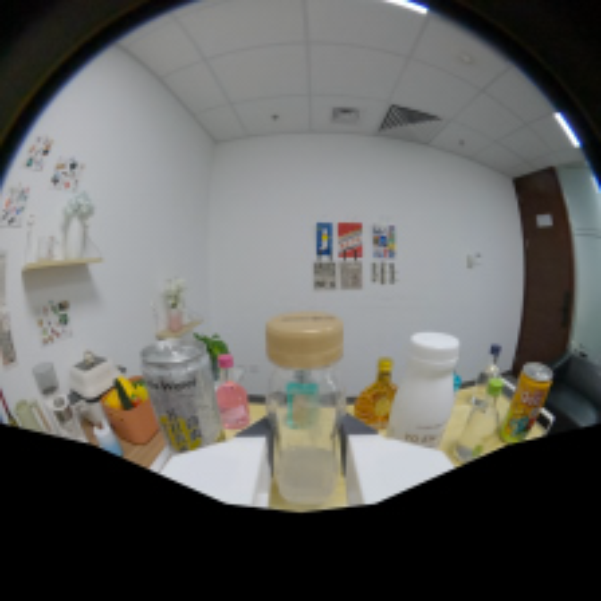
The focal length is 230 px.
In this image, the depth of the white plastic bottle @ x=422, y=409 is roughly 13.7 centimetres.
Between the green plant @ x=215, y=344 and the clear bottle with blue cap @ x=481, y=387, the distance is 136.3 centimetres.
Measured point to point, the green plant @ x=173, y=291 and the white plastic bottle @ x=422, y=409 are 140.1 centimetres apart.
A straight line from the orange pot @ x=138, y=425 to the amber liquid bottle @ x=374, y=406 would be 67.9 centimetres long.
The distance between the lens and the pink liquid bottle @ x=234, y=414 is 25.8 centimetres.
